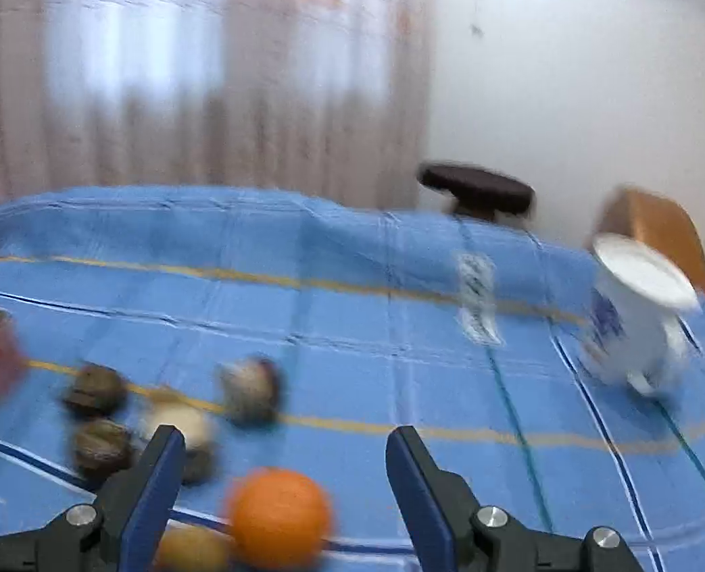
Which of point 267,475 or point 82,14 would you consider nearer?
point 267,475

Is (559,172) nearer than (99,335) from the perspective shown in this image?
No

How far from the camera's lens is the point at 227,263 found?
372 millimetres

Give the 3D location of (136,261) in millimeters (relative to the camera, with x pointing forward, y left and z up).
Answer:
(371, 211, 28)

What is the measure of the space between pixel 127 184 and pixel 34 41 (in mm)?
554

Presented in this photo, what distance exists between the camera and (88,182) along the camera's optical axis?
0.95 meters

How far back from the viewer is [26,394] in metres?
0.20

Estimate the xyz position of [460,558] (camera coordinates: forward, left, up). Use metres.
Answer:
(0.064, -0.023, -0.050)

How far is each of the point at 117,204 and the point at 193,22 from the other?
3.436 feet

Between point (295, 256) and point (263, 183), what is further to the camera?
point (263, 183)

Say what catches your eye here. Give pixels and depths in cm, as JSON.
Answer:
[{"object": "small yellowish fruit", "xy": [193, 553], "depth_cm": 12.8}]

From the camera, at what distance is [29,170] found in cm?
80.5

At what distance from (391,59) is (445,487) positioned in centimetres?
225.3

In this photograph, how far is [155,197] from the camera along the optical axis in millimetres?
406

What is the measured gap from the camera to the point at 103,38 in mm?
858

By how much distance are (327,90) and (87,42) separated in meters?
1.08

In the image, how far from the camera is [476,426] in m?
0.24

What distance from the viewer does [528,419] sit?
24.7 cm
